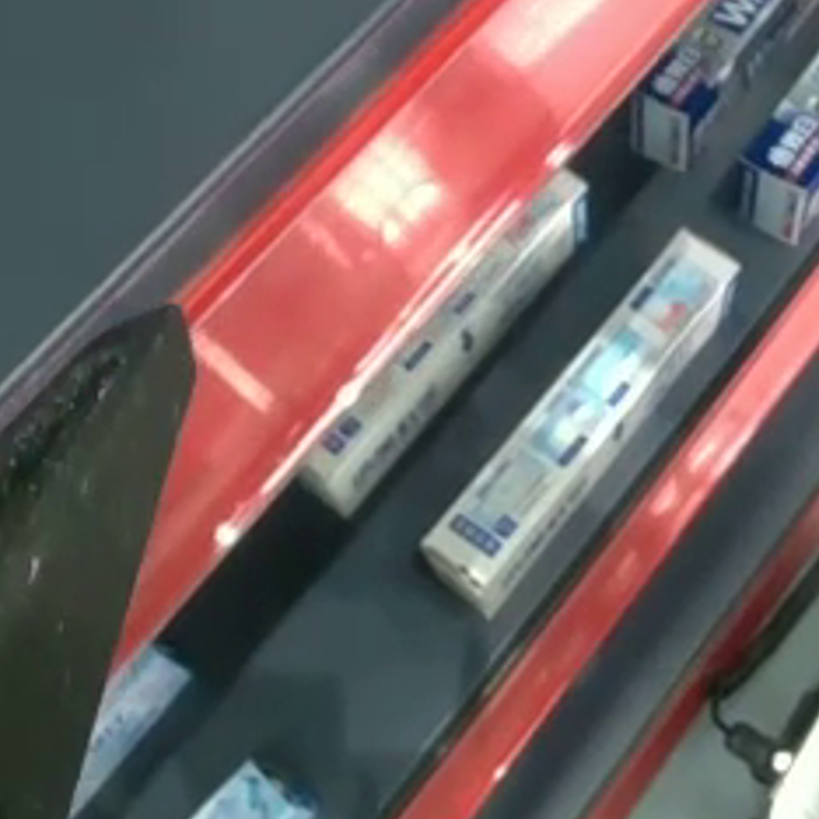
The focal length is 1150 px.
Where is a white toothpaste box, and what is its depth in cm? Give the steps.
Location: (533, 484)
Edge pixels: (551, 392), (620, 446)
Span in the image = sqrt((620 - 551)**2 + (446 - 392)**2) = 88 px
Physical span ~ 4.6 cm
Depth = focal length * physical span / span in the image = 1150 * 4.6 / 88 = 60.1 cm
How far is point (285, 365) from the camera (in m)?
0.214
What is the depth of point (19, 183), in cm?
20.4
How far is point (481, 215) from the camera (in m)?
0.237
